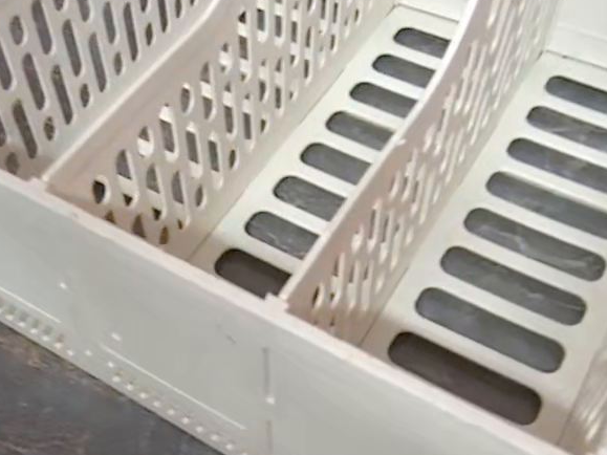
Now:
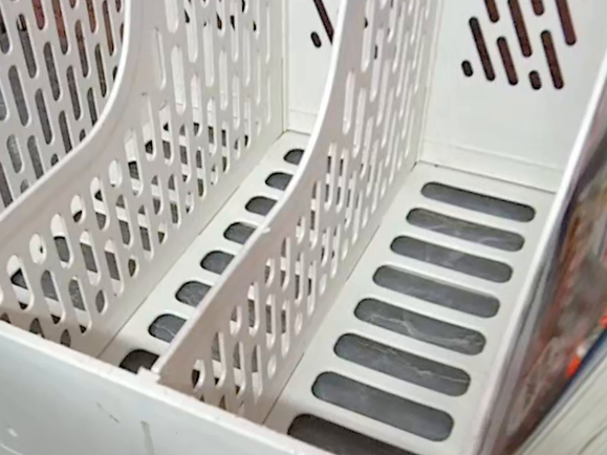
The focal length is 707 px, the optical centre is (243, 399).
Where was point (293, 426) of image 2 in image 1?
[393, 344]
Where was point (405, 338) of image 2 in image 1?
[517, 255]
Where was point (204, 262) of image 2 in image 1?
[305, 155]
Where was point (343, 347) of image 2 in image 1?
[450, 261]
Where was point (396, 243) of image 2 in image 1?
[514, 147]
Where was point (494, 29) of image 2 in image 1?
out of view
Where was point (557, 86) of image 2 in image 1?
out of view
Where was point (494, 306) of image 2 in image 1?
out of view
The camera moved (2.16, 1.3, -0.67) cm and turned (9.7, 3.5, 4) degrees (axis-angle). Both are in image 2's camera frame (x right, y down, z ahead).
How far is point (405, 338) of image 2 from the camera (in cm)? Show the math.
In image 1: (517, 255)
Lens distortion: small, but non-square pixels can throw off triangulation
Depth ~ 30.3 cm
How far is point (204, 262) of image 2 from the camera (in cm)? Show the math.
In image 1: (305, 155)
Lens distortion: small, but non-square pixels can throw off triangulation
Depth ~ 34.7 cm
